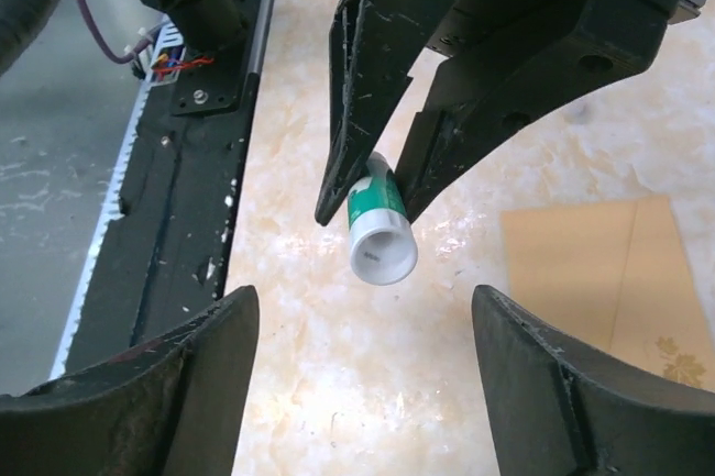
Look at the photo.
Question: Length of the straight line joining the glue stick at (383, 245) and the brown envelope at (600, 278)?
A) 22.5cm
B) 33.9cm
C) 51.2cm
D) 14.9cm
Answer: A) 22.5cm

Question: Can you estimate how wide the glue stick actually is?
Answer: 1.7cm

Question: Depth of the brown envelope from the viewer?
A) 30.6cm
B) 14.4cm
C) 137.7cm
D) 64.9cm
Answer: A) 30.6cm

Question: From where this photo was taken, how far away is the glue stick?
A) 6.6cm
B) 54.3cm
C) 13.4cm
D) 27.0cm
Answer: C) 13.4cm

